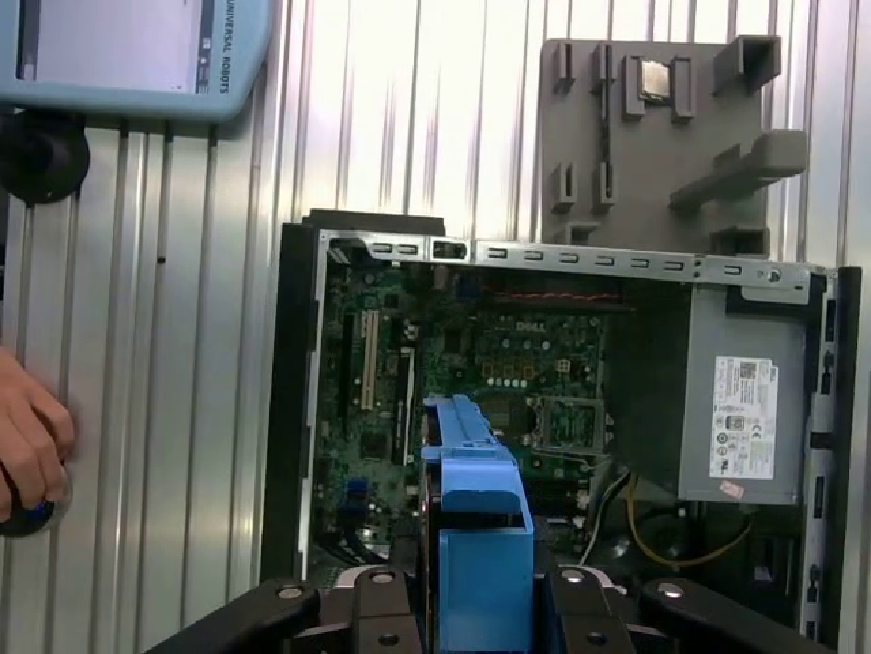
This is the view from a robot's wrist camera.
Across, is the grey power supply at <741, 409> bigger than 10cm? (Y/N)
Y

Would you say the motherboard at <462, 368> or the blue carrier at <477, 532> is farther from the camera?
motherboard

